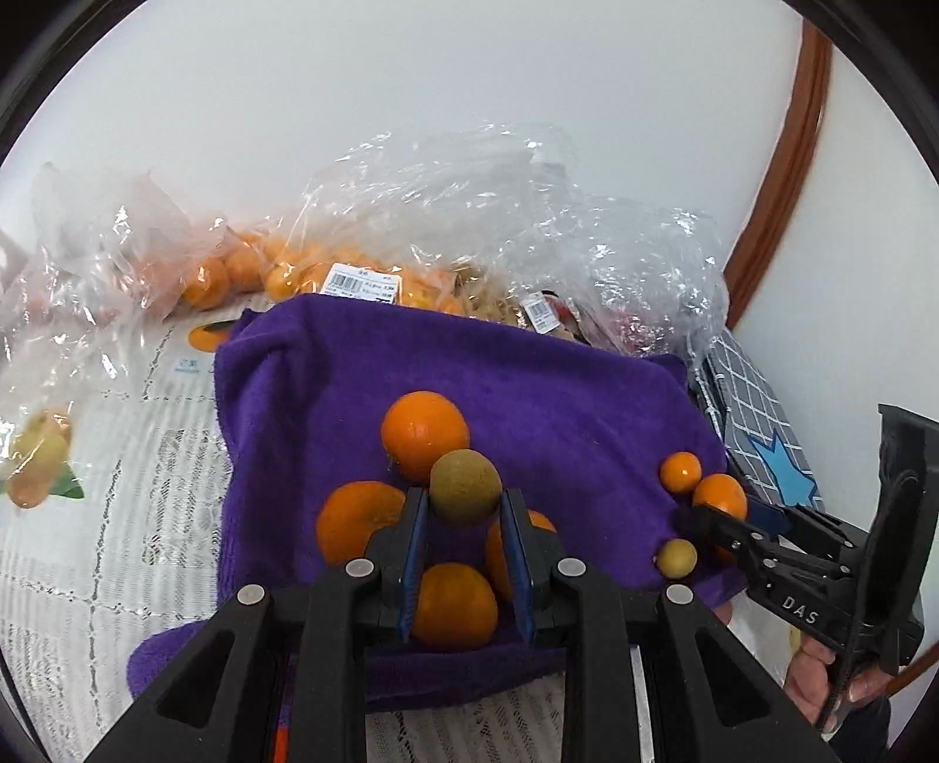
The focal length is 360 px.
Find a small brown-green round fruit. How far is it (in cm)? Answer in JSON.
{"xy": [465, 484], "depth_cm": 11.3}
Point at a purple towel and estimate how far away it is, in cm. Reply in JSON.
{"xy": [529, 387], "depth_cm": 26.3}
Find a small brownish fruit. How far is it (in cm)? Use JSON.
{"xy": [676, 556], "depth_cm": 16.4}
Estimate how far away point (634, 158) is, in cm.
34.8
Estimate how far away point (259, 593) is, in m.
0.07
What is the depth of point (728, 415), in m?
0.30
